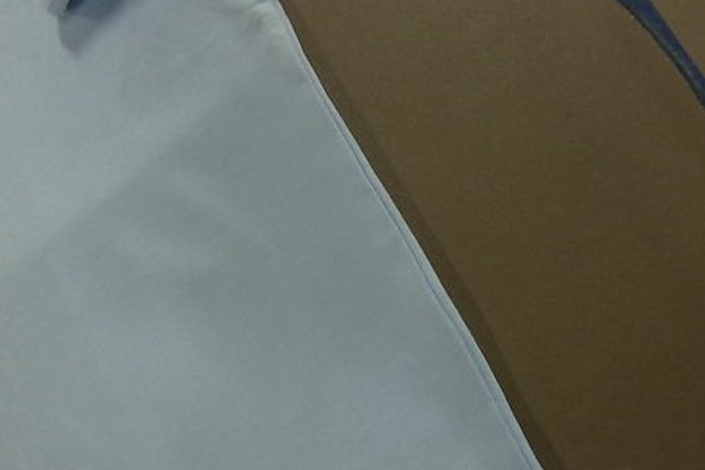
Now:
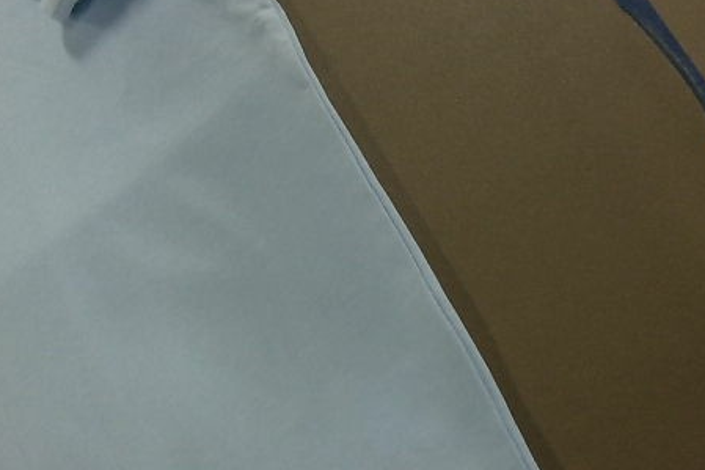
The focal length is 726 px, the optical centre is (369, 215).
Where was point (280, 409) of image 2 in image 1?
[280, 402]
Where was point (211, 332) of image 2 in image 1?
[211, 326]
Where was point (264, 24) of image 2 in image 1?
[261, 18]
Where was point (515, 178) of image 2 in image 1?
[513, 172]
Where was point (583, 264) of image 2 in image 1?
[580, 258]
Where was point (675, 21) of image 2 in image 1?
[673, 14]
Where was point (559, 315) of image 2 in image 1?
[557, 308]
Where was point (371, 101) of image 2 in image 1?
[369, 95]
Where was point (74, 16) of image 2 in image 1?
[70, 10]
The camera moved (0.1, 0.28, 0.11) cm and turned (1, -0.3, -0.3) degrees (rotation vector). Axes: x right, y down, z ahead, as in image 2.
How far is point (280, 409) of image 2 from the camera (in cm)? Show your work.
In image 1: (280, 402)
Lens distortion: small
With the camera's turn undone = (280, 402) rotated by (-1, 0.3, 0.3) degrees = (282, 415)
Disparity in y = 415 - 409 = 6 px, too small to triangulate
Depth by eye: about 28.8 cm
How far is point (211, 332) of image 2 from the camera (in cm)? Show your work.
In image 1: (211, 326)
Lens distortion: small
With the camera's turn undone = (211, 326) rotated by (-1, 0.3, 0.3) degrees = (214, 338)
Disparity in y = 338 - 332 = 6 px, too small to triangulate
Depth by eye: about 30.4 cm
